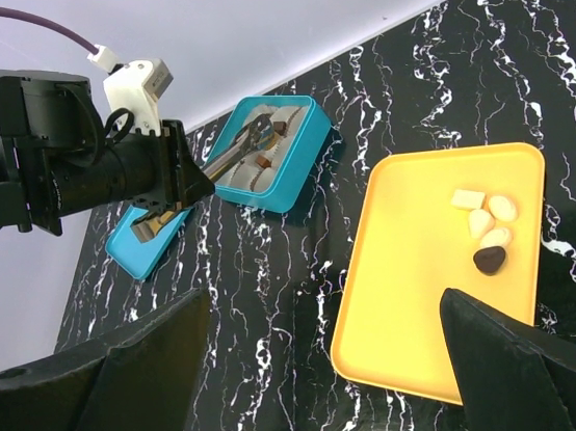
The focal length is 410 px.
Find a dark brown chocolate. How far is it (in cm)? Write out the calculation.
Pixel: (489, 258)
Edges: (479, 270), (502, 247)
Apparent span = √((502 − 479)² + (270 − 247)²) = 33 px
Real span ≈ 3.4 cm
Distance = focal length × real span ÷ apparent span = 410 × 3.4 ÷ 33 = 42.2 cm
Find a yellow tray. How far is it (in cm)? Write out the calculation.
Pixel: (415, 247)
Edges: (418, 395), (473, 148)
Apparent span = √((473 − 418)² + (395 − 148)²) = 253 px
Real span ≈ 30.8 cm
Distance = focal length × real span ÷ apparent span = 410 × 30.8 ÷ 253 = 49.9 cm
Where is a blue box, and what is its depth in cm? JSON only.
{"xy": [279, 197], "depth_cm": 62.1}
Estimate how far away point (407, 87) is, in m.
0.628
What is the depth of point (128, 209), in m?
0.875
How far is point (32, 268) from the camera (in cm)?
88.3
